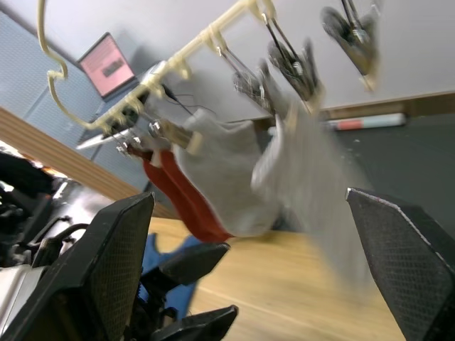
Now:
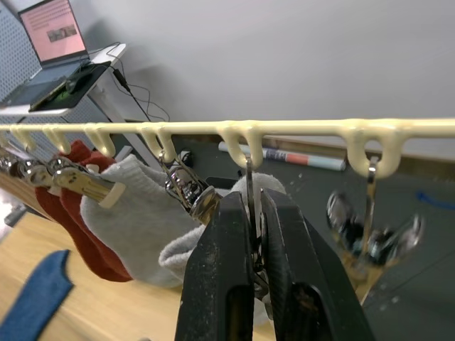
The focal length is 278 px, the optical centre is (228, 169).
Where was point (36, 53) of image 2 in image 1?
[97, 90]
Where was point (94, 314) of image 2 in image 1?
hidden
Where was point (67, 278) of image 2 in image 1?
[158, 252]
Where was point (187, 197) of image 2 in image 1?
moved
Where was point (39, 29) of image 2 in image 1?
[95, 70]
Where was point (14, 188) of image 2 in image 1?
[106, 190]
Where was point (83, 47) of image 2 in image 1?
[131, 74]
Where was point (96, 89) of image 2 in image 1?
[149, 106]
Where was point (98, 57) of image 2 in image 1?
[145, 78]
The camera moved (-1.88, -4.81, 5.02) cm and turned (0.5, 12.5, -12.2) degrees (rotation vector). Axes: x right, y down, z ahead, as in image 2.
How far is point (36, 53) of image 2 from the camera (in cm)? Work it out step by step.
Match in image 1: (97, 90)
Lens distortion: small
Corrected for the turn = (97, 90) rotated by (-0.5, -12.5, 12.2) degrees = (38, 46)
Shift in y = 46 - 53 = -7 px, too small to triangulate
Estimated depth ~ 125.4 cm
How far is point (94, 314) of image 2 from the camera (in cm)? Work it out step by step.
Match in image 1: hidden, so can't triangulate
Estimated depth ~ 35.5 cm
